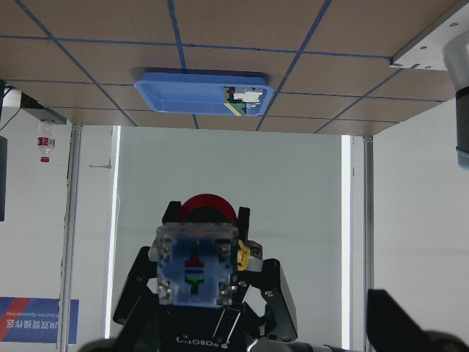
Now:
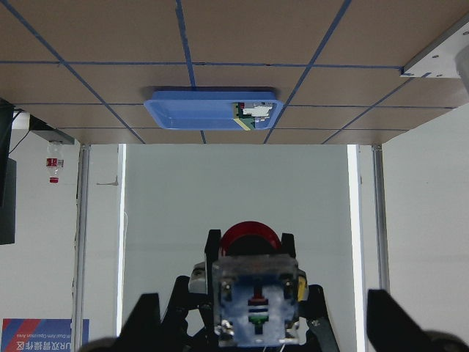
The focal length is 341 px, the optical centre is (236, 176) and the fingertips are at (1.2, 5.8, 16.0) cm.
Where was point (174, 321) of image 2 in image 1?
[135, 288]
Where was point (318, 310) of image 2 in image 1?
[271, 281]
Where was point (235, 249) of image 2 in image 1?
[189, 219]
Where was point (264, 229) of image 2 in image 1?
[221, 202]
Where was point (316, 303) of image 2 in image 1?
[269, 274]
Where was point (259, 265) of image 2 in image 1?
[201, 230]
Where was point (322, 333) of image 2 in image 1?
[275, 304]
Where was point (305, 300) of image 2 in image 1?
[259, 271]
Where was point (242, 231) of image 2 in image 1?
[198, 202]
